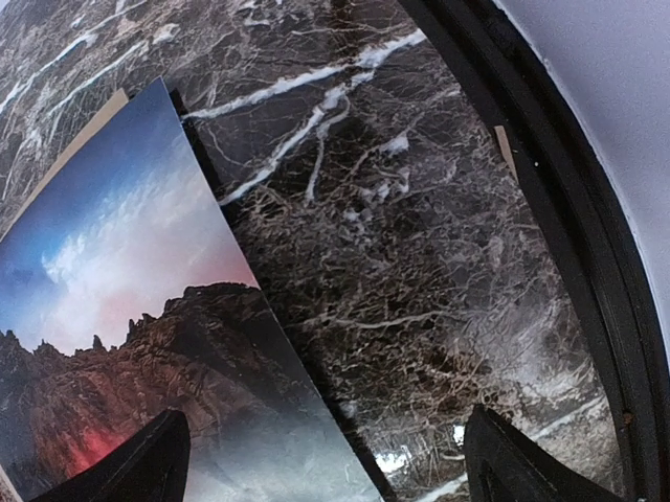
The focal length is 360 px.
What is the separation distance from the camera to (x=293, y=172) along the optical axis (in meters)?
0.138

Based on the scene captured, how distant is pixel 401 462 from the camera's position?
12.9 centimetres

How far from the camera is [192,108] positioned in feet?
0.482

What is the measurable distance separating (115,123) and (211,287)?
98 mm

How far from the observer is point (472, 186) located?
126mm

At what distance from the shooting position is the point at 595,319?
0.116 metres

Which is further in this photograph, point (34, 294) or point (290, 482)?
point (34, 294)

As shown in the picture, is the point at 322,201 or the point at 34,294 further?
the point at 34,294

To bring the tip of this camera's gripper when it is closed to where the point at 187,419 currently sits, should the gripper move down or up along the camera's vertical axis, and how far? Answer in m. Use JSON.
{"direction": "down", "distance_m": 0.024}

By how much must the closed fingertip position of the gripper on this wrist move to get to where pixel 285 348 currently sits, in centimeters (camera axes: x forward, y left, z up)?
(4.0, 1.6, 1.5)

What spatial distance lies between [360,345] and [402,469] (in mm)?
58

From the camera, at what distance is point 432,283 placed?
12.9 cm

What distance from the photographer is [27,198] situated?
16.8 cm

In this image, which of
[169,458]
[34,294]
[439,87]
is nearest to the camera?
[169,458]

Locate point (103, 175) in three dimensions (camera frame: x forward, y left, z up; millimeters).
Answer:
(151, 110, 38)

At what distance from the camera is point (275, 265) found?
5.48 inches

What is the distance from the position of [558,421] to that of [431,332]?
0.073 metres

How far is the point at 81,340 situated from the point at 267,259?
0.373 ft

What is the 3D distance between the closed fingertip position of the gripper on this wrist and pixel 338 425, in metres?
0.045

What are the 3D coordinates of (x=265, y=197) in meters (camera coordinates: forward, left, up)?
(0.140, 0.024, 0.022)

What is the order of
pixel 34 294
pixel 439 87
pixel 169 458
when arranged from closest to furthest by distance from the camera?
1. pixel 169 458
2. pixel 439 87
3. pixel 34 294

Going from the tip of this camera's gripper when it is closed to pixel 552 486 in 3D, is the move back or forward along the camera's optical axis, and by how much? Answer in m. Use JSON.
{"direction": "back", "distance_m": 0.042}

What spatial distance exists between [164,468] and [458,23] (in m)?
0.197

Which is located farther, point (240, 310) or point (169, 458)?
point (240, 310)

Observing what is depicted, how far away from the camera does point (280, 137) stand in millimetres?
139

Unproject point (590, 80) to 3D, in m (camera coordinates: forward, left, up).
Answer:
(0.116, -0.117, 0.076)
